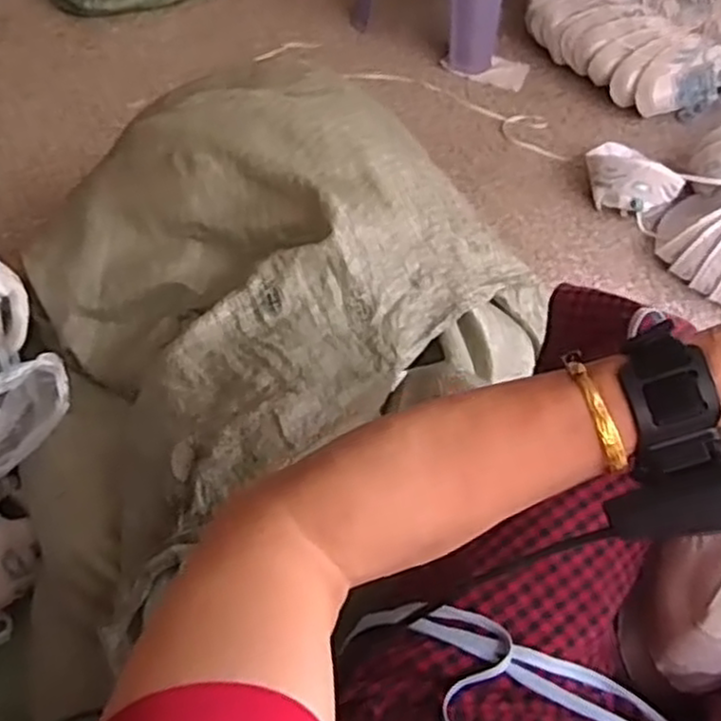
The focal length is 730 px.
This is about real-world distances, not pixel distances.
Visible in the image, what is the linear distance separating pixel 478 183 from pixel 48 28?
99.9 centimetres

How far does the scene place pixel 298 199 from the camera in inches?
30.18

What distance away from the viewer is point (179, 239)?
0.798 m

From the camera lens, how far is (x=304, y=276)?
71.7 centimetres

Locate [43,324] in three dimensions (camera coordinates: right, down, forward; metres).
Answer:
(-0.347, -0.040, 0.828)

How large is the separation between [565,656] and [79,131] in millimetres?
1323

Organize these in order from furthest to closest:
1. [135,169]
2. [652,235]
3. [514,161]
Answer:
[514,161] > [652,235] > [135,169]

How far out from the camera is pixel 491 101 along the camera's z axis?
4.977ft

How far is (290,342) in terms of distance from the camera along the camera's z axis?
67.4cm

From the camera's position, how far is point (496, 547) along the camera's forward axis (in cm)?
46.4

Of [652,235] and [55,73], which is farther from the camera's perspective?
[55,73]

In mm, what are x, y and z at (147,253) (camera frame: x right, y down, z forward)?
(-225, -114, 793)

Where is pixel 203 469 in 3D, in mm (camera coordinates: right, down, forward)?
(-127, 88, 606)

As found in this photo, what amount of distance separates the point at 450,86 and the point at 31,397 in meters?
1.132

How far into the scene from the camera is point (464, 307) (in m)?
0.848

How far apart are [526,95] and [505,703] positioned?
1.385 metres

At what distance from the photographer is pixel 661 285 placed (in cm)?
116.9

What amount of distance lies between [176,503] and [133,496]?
6.3 cm

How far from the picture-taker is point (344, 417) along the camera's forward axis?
1.995 ft

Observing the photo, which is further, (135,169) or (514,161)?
(514,161)

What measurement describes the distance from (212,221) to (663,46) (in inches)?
42.91

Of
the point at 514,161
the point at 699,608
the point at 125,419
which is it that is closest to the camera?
the point at 699,608

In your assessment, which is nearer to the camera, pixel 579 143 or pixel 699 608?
pixel 699 608
